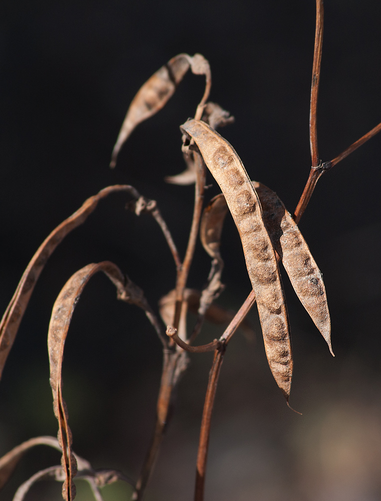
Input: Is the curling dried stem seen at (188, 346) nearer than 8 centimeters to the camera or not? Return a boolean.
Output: False
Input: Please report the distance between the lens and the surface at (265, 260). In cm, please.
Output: 14 centimeters
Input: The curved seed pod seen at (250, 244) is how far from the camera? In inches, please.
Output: 6 inches
